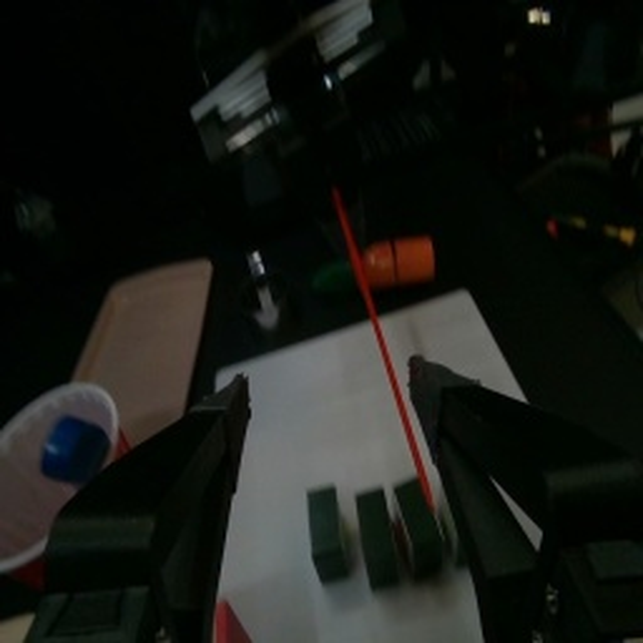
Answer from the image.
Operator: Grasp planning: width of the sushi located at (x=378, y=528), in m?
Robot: 0.018 m
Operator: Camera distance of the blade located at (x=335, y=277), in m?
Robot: 0.423 m
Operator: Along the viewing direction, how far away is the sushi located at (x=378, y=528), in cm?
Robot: 23.8 cm
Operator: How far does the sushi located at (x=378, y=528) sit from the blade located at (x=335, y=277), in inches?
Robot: 9.0 in
